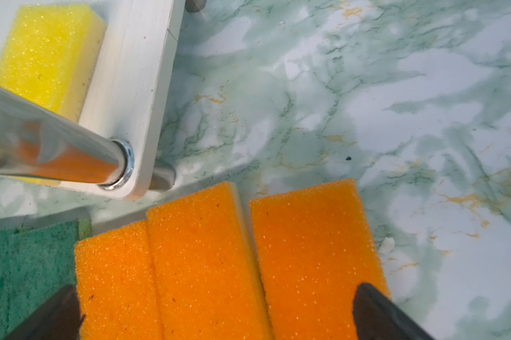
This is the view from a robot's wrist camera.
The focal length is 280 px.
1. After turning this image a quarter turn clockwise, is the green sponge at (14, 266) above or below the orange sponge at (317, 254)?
above
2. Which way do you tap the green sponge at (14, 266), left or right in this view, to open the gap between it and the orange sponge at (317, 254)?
left
